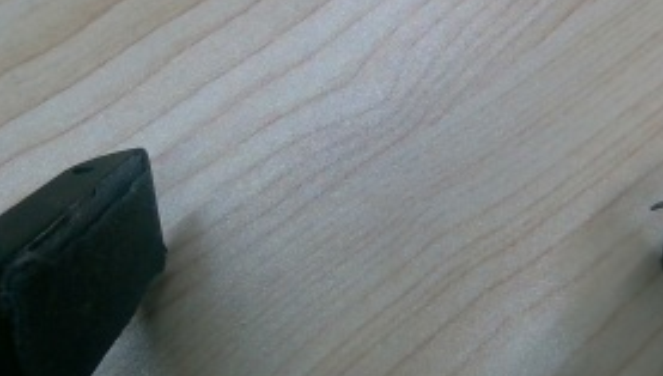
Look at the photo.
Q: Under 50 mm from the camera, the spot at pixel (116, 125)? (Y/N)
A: N
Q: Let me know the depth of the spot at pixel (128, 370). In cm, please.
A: roughly 9.5 cm
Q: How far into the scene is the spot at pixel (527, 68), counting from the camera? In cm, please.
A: roughly 11.1 cm
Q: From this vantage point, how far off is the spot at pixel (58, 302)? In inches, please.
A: roughly 2.5 in
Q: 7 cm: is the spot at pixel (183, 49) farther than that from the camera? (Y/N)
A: Y
